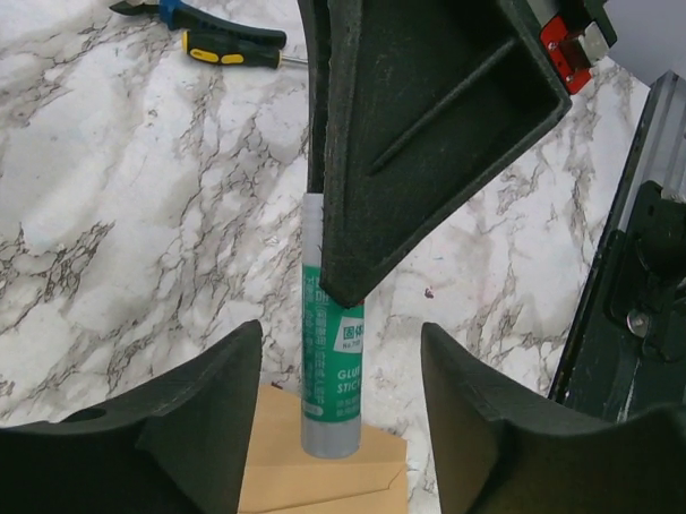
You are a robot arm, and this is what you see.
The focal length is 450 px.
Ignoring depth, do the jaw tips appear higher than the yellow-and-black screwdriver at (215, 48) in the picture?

No

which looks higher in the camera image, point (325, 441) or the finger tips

The finger tips

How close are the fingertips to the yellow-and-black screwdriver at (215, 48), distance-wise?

Around 13.4 inches

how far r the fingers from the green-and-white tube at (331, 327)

Around 1.0 inches

